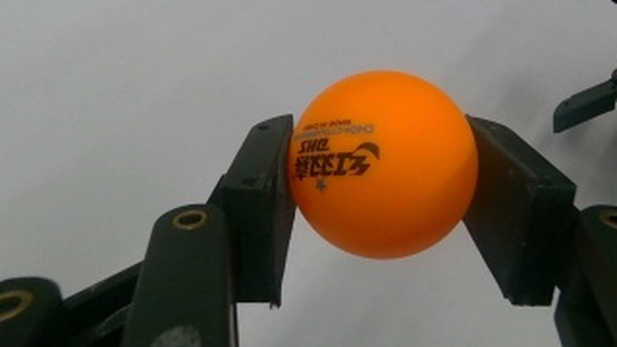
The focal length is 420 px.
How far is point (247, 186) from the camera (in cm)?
7.5
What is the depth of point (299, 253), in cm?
21.7
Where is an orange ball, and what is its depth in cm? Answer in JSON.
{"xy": [382, 155], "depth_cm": 7.9}
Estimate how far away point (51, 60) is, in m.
0.227
